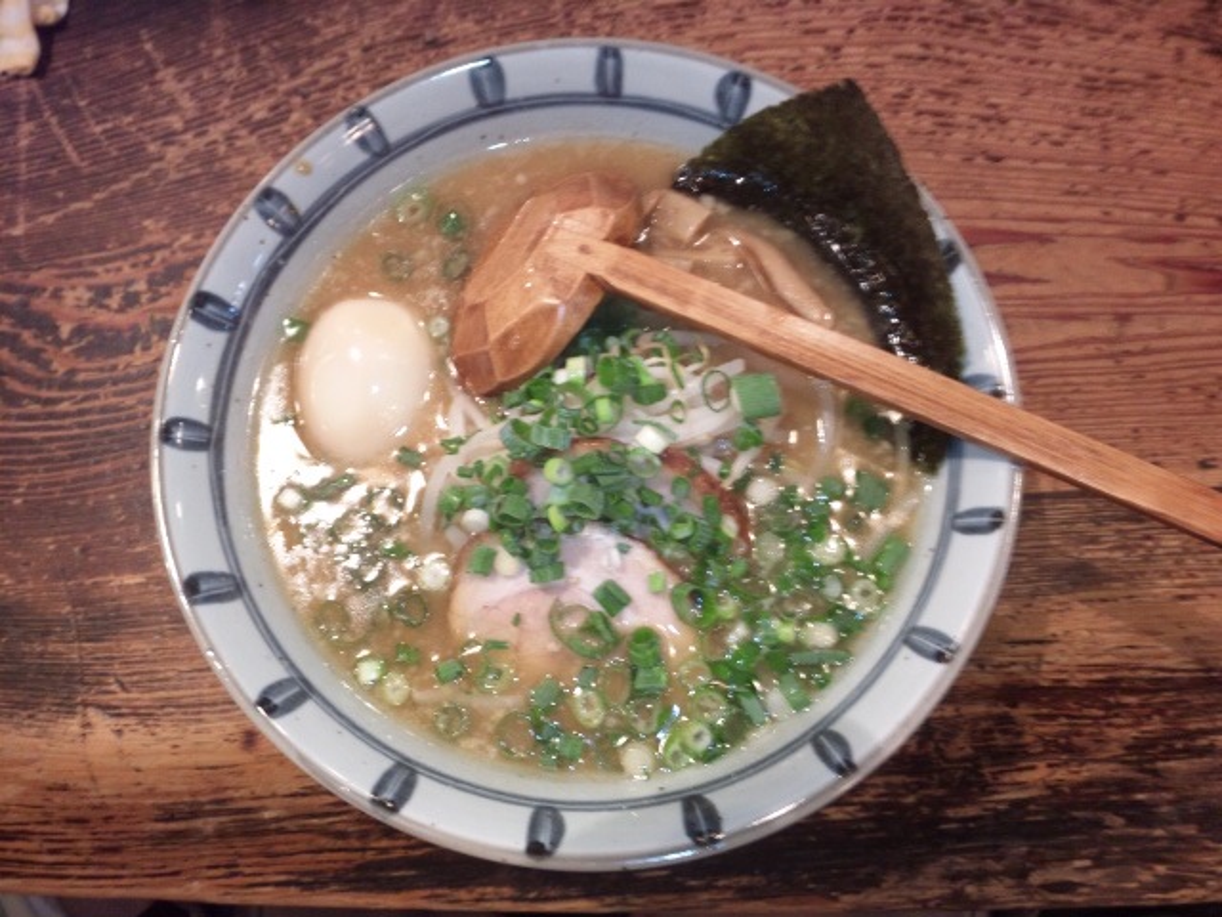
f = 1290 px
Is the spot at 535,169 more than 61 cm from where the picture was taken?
no
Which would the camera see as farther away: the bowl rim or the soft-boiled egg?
I think the soft-boiled egg.
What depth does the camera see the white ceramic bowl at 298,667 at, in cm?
About 33.3 cm.
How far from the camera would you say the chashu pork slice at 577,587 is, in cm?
That's 36.3 cm.
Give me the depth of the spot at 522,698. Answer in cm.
About 35.3 cm.
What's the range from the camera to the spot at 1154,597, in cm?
It's about 35.1 cm away.
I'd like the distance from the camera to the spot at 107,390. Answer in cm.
Approximately 38.3 cm.
